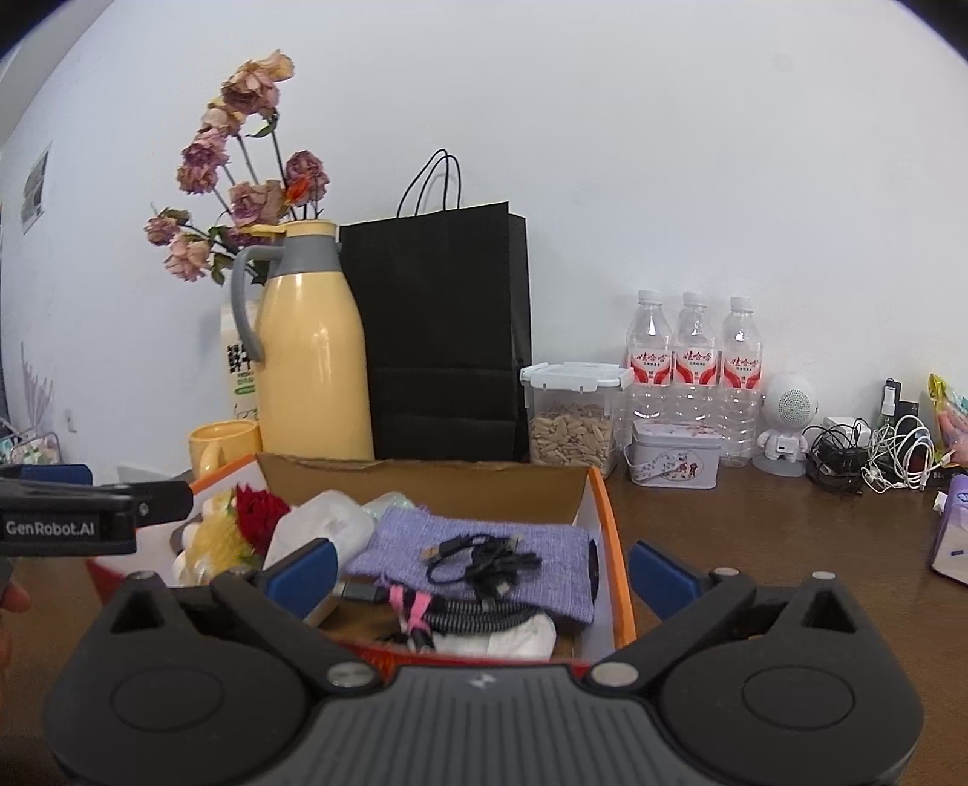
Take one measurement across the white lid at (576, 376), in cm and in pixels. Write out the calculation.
Real size: about 12.8 cm
Opposite edges: (520, 373), (632, 380)
Size in pixels = sqrt((632 - 520)^2 + (380 - 373)^2) = 112 px
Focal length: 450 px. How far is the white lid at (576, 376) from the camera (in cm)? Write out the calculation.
Distance from the camera = focal length * real size / size in pixels = 450 * 12.8 / 112 = 51.4 cm
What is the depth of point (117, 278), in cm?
84.9
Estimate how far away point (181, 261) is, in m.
0.480
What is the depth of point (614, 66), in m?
0.468
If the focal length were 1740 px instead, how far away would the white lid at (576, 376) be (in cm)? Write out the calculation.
Distance from the camera = focal length * real size / size in pixels = 1740 * 12.8 / 112 = 198.9 cm
